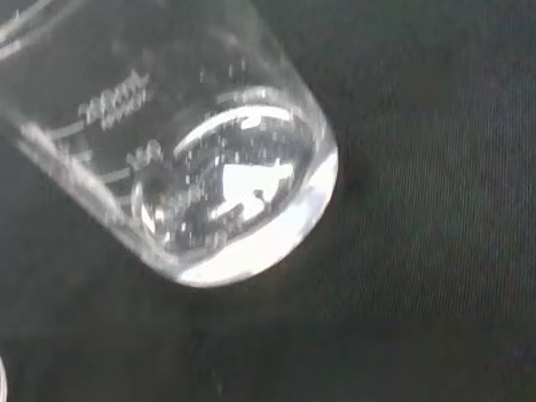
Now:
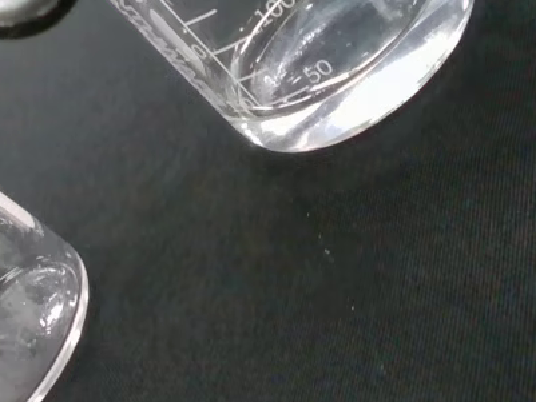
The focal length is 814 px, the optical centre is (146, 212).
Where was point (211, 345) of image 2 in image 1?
out of view
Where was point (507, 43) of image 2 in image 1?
[360, 224]
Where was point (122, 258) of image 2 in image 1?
[36, 354]
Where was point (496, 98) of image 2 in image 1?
[351, 274]
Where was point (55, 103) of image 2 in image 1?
out of view
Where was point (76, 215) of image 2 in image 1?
out of view
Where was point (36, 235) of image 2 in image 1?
out of view
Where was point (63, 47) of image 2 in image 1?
out of view
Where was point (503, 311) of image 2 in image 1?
out of view
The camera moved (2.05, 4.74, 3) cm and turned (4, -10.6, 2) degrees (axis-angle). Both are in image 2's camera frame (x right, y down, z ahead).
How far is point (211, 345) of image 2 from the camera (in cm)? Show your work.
Same point in image 1: out of view, so can't triangulate
Depth by eye ~ 16.6 cm
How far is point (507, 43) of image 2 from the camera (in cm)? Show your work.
Same point in image 1: (360, 224)
Lens distortion: small
Corrected for the turn = (360, 224) rotated by (-4, 10.6, -2) degrees = (534, 273)
Shift in y = 273 - 43 = 230 px
Pixels from centre = 273 - 212 = 61 px
Depth = (focal length * move down - pixels from centre * move ahead) / shift = (814 * 4.74 - 61 * 3) / 230 = (3858.36 - 183) / 230 = 3675.36 / 230 = 16.0 cm
